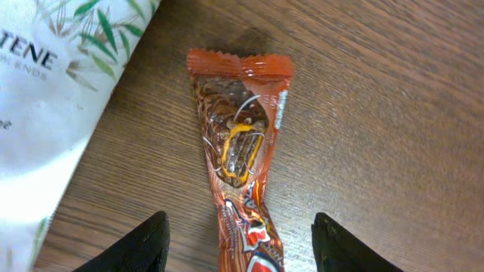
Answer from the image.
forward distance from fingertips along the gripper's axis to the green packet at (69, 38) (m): 0.030
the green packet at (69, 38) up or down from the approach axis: up
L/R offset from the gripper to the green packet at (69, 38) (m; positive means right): -0.067
